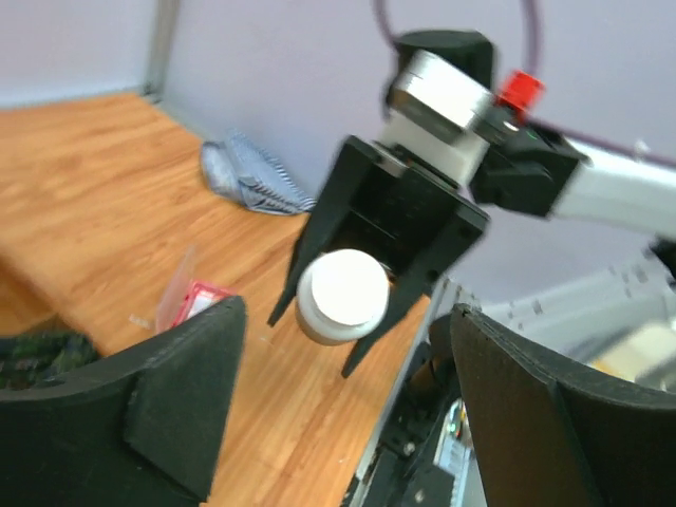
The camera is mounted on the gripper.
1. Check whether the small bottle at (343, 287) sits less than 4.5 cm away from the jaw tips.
No
